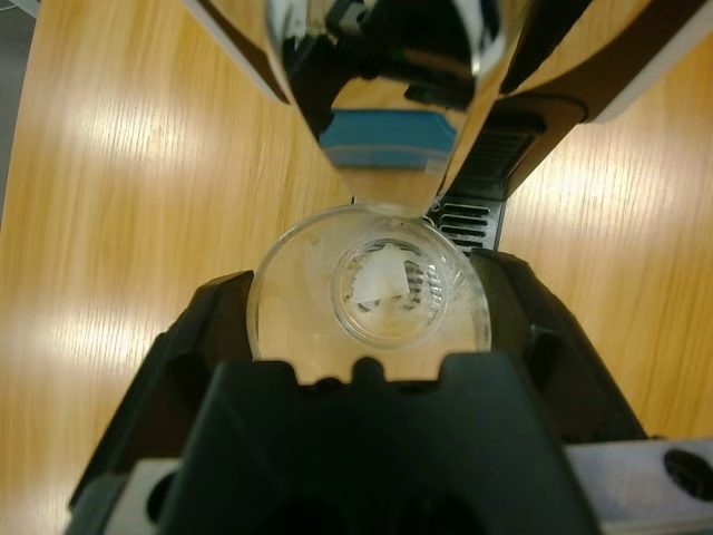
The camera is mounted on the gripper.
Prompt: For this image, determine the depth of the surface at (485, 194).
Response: 6.6 in

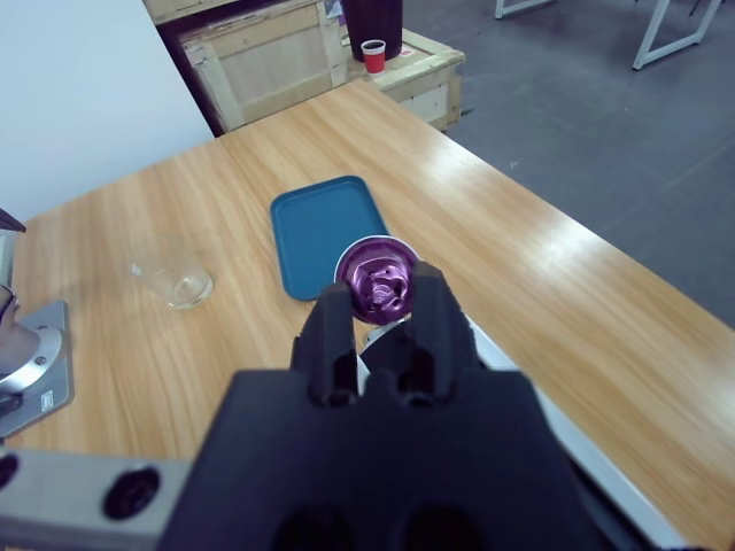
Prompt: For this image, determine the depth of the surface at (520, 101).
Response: 84.4 in

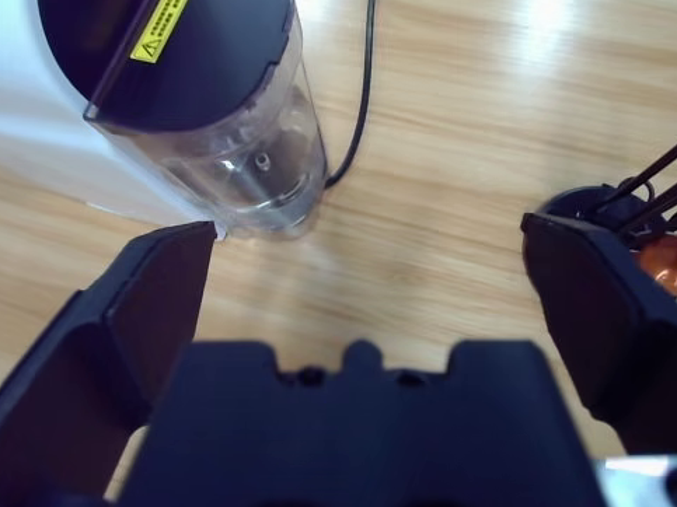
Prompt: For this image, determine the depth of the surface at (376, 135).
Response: 13.8 in

